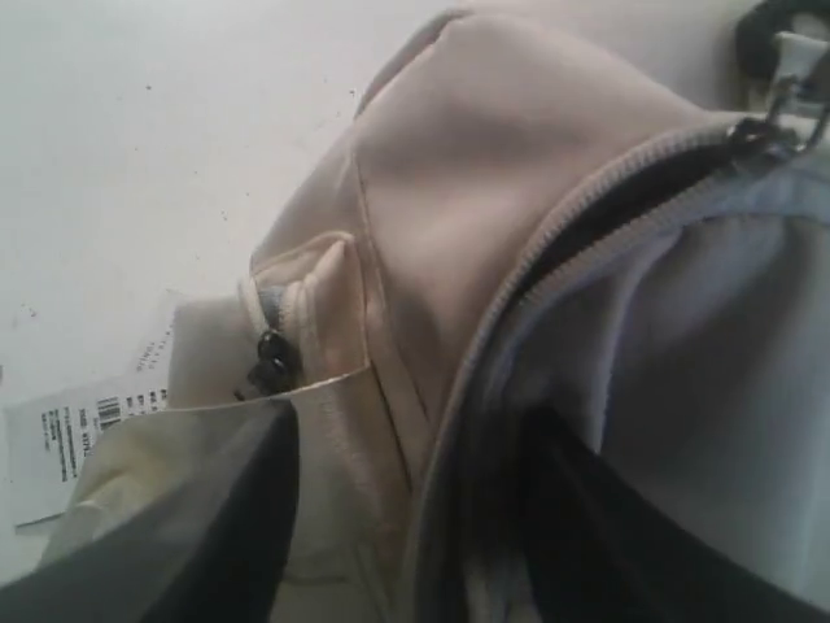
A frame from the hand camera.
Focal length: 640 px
Current distance from fingertips to the printed paper label at (x=78, y=428)?
Answer:
8.0 inches.
